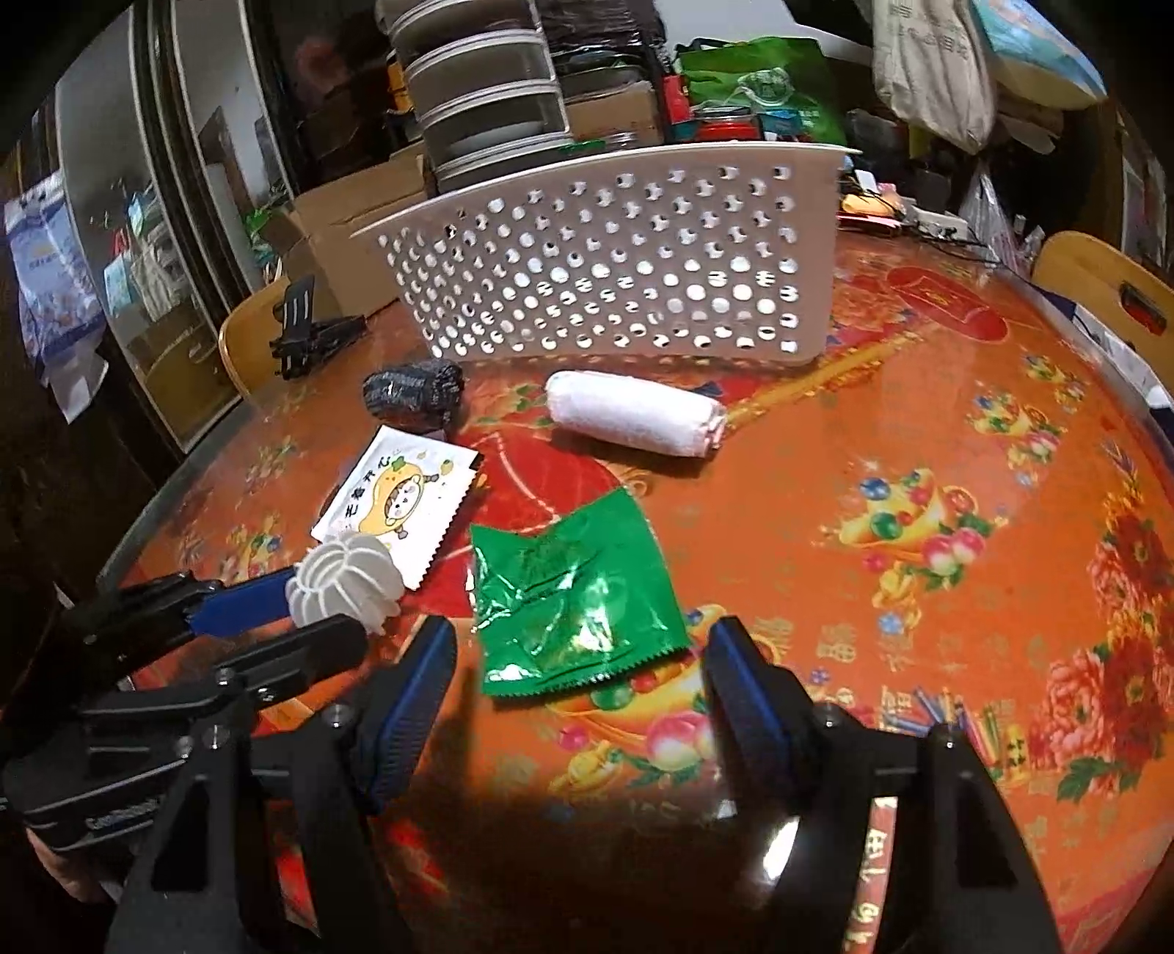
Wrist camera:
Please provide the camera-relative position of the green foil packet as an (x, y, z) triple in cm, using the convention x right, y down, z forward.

-0.1, 3.1, 13.8

